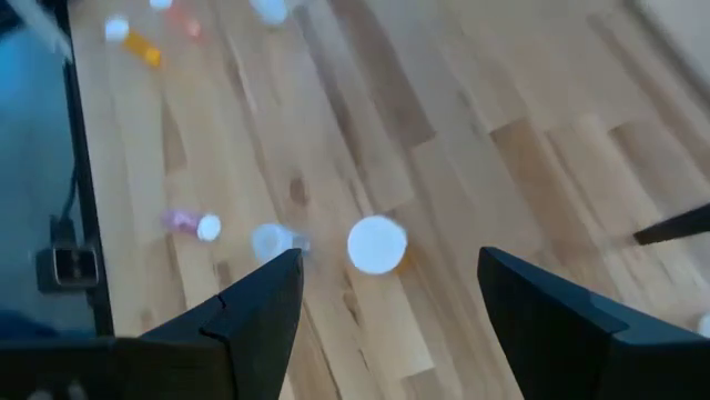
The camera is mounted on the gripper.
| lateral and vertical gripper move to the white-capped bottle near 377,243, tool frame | right 0.1 centimetres, down 7.4 centimetres |
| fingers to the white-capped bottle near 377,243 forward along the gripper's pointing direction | 15.4 centimetres |
